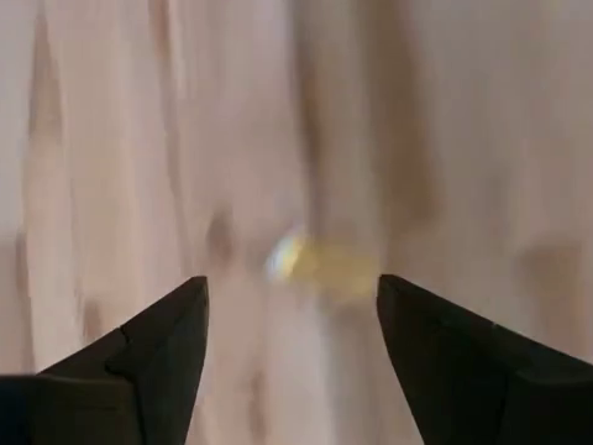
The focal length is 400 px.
Query: How far apart sideways are the gripper tips and the bottle at x=321, y=262, and in what direction?
Result: Maybe 0.030 metres to the right.
Query: how far ahead along the gripper direction is the bottle at x=321, y=262
Result: Approx. 0.153 metres.
